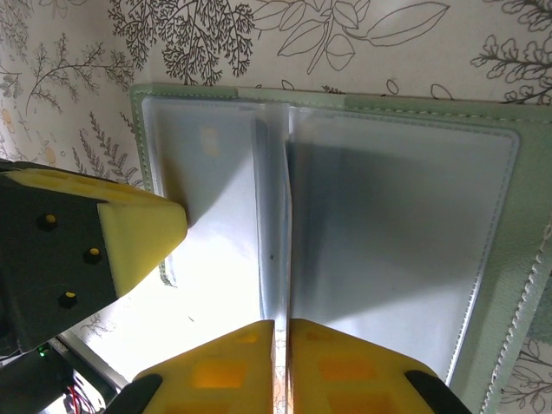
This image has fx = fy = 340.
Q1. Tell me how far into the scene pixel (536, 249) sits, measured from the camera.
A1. Estimated at 8.5cm.

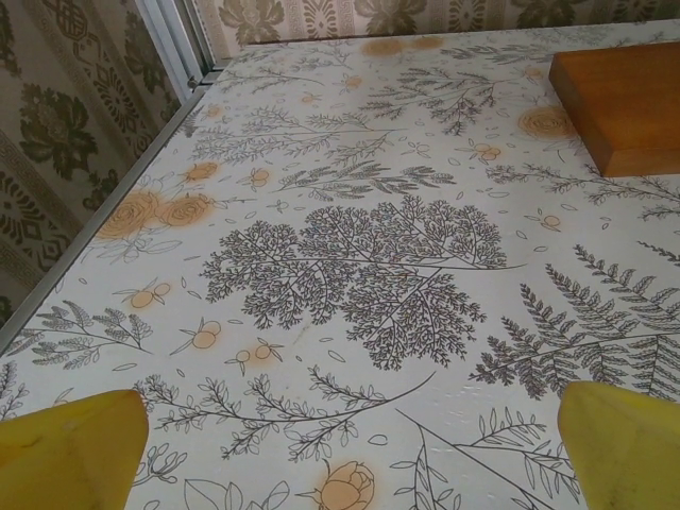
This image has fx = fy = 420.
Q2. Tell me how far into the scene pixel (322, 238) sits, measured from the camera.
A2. Estimated at 22.5cm.

